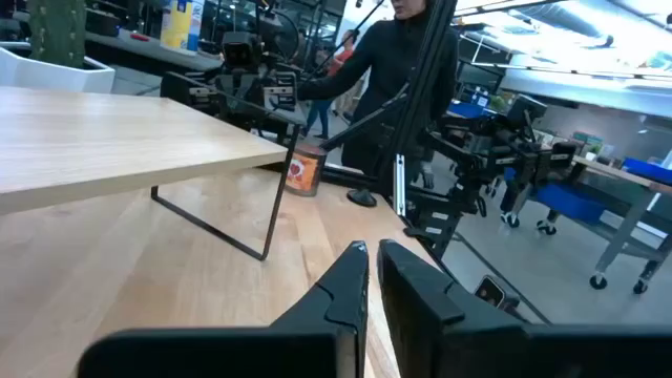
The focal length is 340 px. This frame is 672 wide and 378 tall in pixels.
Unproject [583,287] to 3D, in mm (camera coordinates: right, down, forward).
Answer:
(1551, 602, 2132)

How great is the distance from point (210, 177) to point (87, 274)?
32.0 centimetres

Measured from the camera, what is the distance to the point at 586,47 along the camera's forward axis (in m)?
3.27

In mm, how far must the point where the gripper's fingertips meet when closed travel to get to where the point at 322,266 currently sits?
366

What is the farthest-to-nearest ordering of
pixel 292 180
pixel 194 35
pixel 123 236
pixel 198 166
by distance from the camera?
pixel 194 35 → pixel 292 180 → pixel 123 236 → pixel 198 166

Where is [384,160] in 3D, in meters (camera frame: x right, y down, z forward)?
(0.115, -0.080, 0.846)

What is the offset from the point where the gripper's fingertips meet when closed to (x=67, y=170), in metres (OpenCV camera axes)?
(-0.166, -0.032, 0.084)

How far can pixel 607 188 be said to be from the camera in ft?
8.16

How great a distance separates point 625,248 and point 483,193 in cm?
210.9

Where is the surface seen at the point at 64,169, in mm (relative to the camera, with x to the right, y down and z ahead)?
(-158, -13, 194)

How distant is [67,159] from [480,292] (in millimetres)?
456

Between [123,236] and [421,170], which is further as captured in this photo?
[421,170]

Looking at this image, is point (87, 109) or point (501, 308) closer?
point (87, 109)

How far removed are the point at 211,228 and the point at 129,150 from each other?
23.3cm

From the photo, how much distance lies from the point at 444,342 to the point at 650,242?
3.26 metres

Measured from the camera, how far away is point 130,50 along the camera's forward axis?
0.96 metres

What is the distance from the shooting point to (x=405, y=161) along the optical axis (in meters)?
0.86

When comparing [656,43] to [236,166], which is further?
[656,43]

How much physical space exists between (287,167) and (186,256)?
6.17 inches

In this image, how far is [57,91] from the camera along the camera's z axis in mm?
325

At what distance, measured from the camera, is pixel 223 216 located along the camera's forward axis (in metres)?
0.51

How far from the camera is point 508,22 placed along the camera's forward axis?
131.05 inches

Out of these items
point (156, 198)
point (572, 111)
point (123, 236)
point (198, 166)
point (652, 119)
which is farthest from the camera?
point (572, 111)

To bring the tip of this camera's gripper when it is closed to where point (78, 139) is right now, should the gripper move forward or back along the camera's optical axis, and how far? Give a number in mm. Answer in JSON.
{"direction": "forward", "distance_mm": 130}

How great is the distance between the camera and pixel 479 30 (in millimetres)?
3413

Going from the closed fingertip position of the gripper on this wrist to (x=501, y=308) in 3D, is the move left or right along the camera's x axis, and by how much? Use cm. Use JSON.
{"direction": "right", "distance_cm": 18.8}

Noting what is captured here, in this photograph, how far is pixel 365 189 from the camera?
2.779 feet
